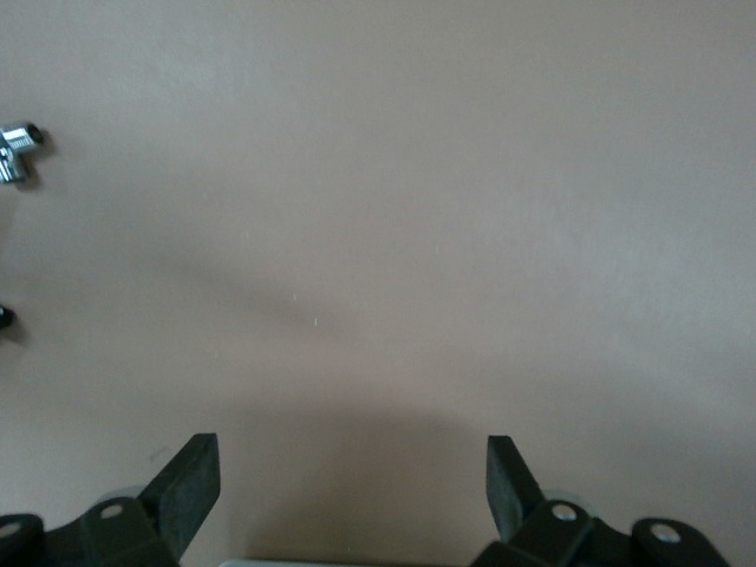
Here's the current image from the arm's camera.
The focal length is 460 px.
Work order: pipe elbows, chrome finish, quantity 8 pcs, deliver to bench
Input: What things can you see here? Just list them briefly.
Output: I can see two dark gripper fingers, a shiny metal piece, a small black object and a plain pale surface.
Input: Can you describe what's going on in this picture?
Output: A two-fingered gripper reaches in from the bottom of the view, its dark jaws spread apart over a plain, pale surface. A shiny metal piece is partly cut off at the left edge, with a small black object below it. The middle of the surface is empty apart from soft shadows and a few tiny marks.
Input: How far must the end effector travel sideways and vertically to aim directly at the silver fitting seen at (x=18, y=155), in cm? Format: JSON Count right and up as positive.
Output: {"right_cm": -25.8, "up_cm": 14.5}
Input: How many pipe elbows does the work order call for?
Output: The work order calls for 8 pcs.
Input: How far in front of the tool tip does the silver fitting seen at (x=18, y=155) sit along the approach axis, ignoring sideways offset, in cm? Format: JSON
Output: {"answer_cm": 18.4}
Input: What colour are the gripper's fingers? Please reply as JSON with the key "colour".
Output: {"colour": "black"}
